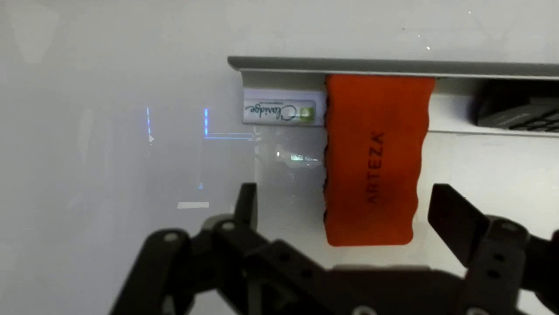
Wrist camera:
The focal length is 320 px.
[request] Work out how far the spot at pixel x=261, y=238 is from the camera's viewpoint. [centimeters] Round it. Reply in plain English.
[reply] The depth is 11 cm.
[request] Could you estimate how far the spot at pixel x=123, y=134 is from the camera (centimeters)? Round it. Reply in plain English.
[reply] I'd say 25 cm.
[request] Is the spot at pixel x=363, y=222 nearer to the camera than the spot at pixel x=478, y=68, or the other way round? Reply in plain English.
[reply] The spot at pixel x=478, y=68 is nearer the lens.
[request] How far is the spot at pixel x=324, y=80 to the spot at pixel x=261, y=238 (centimeters)? Round it. Reply in plain English.
[reply] That's roughly 12 cm.
